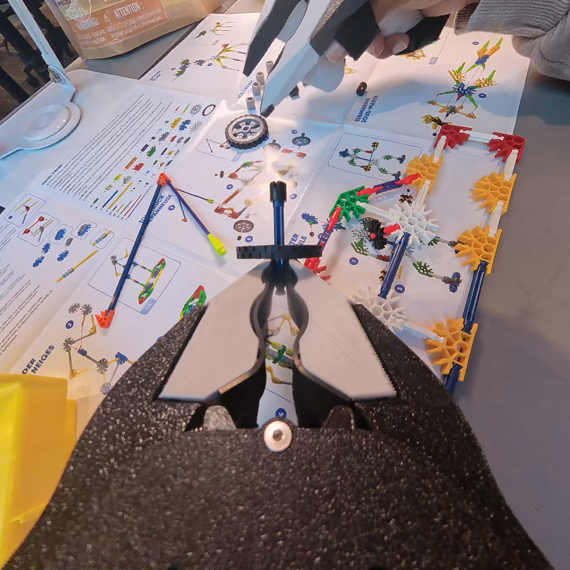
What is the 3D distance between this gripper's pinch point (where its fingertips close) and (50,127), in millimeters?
362

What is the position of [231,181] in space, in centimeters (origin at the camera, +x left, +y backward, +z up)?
(5.2, -23.4, 10.1)

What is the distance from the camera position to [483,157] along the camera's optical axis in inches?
8.07

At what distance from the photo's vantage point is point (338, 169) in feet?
0.729

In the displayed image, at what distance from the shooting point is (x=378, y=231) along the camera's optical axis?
0.573 feet

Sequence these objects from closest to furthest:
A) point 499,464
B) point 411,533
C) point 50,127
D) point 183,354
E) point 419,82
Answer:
1. point 411,533
2. point 183,354
3. point 499,464
4. point 419,82
5. point 50,127

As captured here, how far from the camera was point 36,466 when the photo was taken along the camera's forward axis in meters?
0.121

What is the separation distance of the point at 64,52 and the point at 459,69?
2.672 meters

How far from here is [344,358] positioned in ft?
0.245

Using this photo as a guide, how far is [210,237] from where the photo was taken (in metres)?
0.201

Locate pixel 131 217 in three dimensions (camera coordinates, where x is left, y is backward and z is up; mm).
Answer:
(148, -231, 65)

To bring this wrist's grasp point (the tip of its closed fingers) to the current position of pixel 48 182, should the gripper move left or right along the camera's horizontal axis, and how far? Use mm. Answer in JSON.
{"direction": "left", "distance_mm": 261}

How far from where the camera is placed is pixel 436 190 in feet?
0.655

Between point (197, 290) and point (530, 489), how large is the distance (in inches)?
9.14

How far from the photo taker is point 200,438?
5.1 centimetres

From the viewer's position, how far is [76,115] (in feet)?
0.979

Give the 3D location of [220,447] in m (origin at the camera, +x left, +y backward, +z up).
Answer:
(0.014, -0.050, -0.034)

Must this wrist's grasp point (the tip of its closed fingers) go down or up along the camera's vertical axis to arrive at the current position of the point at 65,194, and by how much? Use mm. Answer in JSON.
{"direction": "up", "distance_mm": 82}

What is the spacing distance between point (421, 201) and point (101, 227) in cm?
28.8

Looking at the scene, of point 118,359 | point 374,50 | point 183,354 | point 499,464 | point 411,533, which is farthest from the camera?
point 374,50

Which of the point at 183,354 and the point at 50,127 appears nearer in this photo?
the point at 183,354

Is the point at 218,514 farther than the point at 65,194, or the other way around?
the point at 65,194

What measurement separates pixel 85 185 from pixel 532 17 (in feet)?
1.386

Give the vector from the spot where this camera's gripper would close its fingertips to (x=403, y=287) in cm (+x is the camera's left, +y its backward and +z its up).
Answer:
(-8.5, -2.0, -1.6)

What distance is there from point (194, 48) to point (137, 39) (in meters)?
0.091

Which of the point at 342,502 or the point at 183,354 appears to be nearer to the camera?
the point at 342,502

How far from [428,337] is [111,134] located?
386 millimetres
